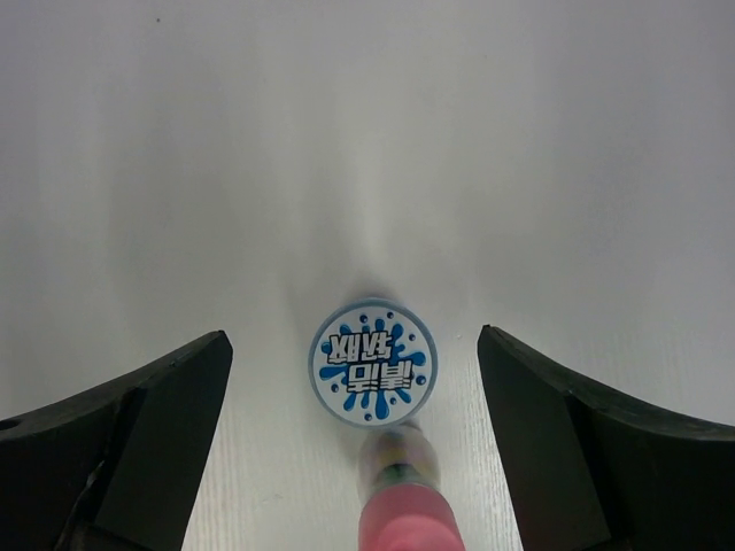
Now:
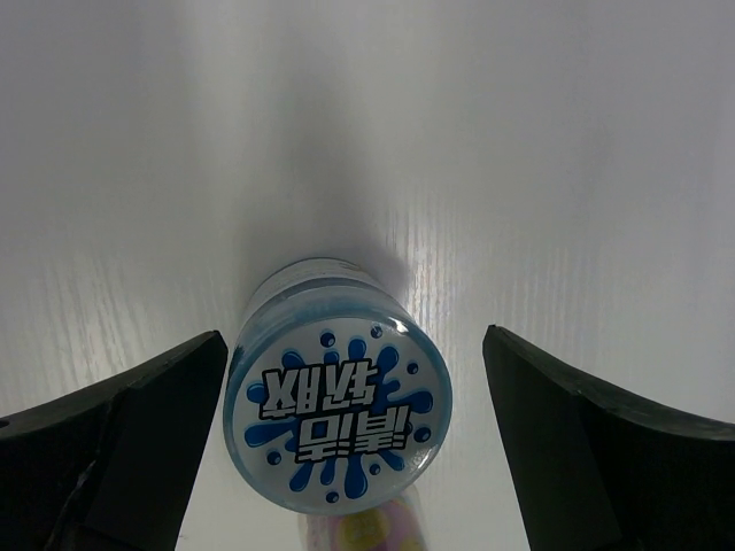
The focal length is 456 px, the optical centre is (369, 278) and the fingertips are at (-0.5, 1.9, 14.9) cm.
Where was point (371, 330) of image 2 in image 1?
[387, 314]
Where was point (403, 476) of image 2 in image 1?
[411, 407]
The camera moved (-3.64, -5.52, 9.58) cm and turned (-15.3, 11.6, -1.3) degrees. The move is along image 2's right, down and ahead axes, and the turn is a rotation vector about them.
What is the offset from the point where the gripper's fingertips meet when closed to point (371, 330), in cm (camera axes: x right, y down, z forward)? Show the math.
Same point in image 1: (387, 314)
Lens distortion: small
Without the rotation = (387, 314) rotated by (15.3, -11.6, 1.3) degrees = (294, 190)
Disparity in y = 190 - 330 = -140 px
Pixels from centre = 190 - 278 = -88 px
Depth = (focal length * move down - pixels from centre * move ahead) / disparity = (456 * (-5.52) - (-88) * 9.58) / (-140) = (-2517.12 - (-843.04)) / (-140) = -1674.08 / (-140) = 12.0 cm
Right of the camera = (x - centre x) * depth / focal length = (371 - 369) * 12.0 / 456 = 0.1 cm
Down from the camera = (y - centre y) * depth / focal length = (330 - 278) * 12.0 / 456 = 1.4 cm
Offset = (right, down, depth) - fingertips = (0.1, 1.4, 12.0) - (-0.5, 1.9, 14.9) = (0.6, -0.5, -2.9) cm
Is that point where the fingertips would close? no
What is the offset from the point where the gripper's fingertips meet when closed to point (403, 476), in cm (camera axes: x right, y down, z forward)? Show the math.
Same point in image 1: (411, 407)
Lens distortion: small
Without the rotation = (411, 407) rotated by (15.3, -11.6, 1.3) degrees = (316, 282)
Disparity in y = 282 - 476 = -194 px
Pixels from centre = 282 - 278 = 4 px
Depth = (focal length * move down - pixels from centre * move ahead) / disparity = (456 * (-5.52) - 4 * 9.58) / (-194) = (-2517.12 - 38.32) / (-194) = -2555.44 / (-194) = 13.2 cm
Right of the camera = (x - centre x) * depth / focal length = (403 - 369) * 13.2 / 456 = 1.0 cm
Down from the camera = (y - centre y) * depth / focal length = (476 - 278) * 13.2 / 456 = 5.7 cm
Offset = (right, down, depth) - fingertips = (1.0, 5.7, 13.2) - (-0.5, 1.9, 14.9) = (1.5, 3.8, -1.7) cm
Is that point where the fingertips would close? maybe
